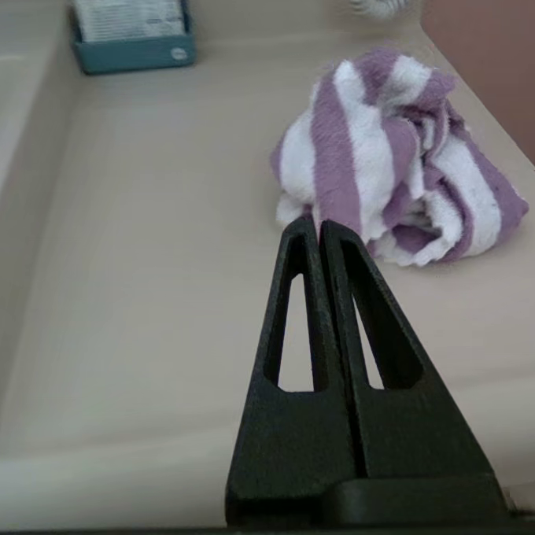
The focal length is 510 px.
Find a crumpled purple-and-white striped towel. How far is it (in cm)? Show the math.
Pixel: (394, 158)
Opposite edges: (293, 122), (527, 203)
Size in the image = √((527 - 293)² + (203 - 122)²) = 248 px
True size ≈ 14.9 cm
Depth = focal length × true size / size in the image = 510 × 14.9 / 248 = 30.6 cm
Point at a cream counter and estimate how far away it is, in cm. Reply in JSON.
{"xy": [173, 229], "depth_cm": 33.4}
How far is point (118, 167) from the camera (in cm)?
37.9
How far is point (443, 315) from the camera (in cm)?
28.4
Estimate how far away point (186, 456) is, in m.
0.231
